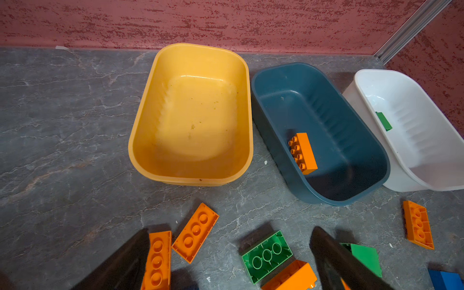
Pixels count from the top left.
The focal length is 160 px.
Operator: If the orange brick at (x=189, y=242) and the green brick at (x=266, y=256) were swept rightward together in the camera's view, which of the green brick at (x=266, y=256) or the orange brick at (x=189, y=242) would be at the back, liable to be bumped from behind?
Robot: the orange brick
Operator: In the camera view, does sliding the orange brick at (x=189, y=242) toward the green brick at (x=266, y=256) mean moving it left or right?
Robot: right
